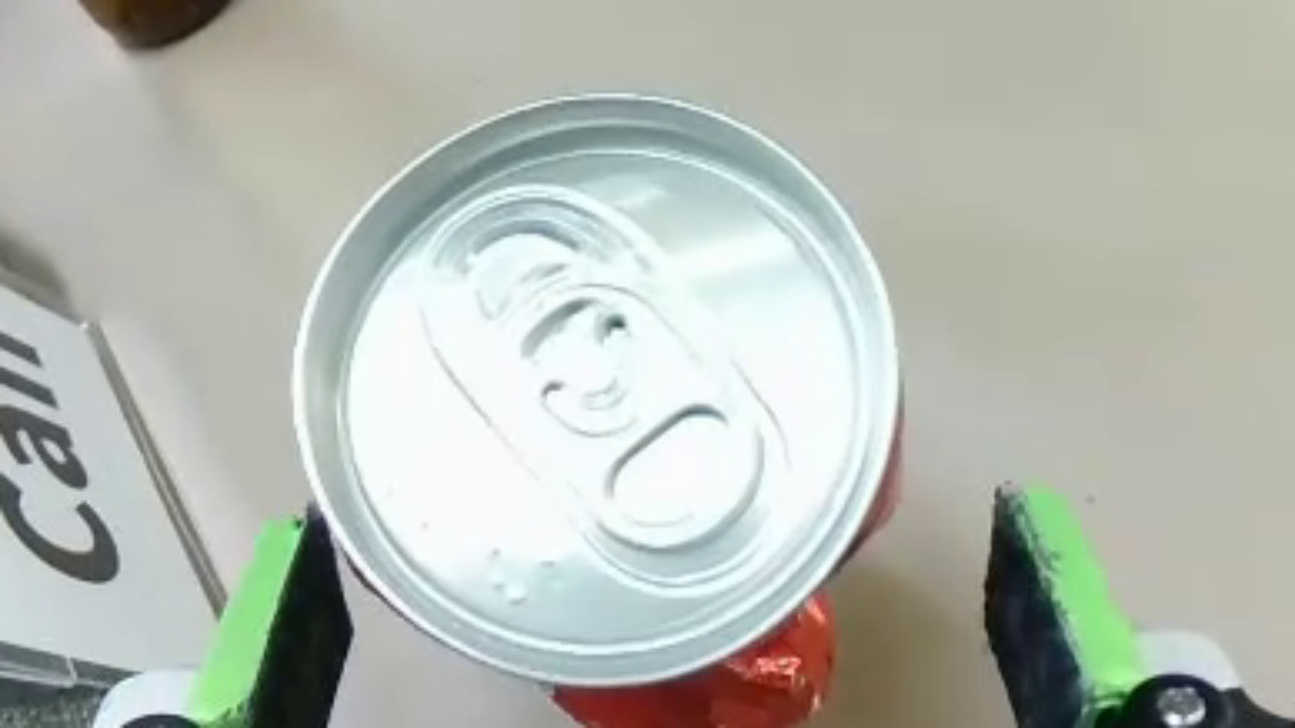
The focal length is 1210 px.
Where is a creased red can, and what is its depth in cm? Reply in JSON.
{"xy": [602, 379], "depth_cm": 10.2}
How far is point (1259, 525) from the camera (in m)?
0.184
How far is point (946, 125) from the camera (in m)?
0.245
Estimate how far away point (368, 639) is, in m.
0.220
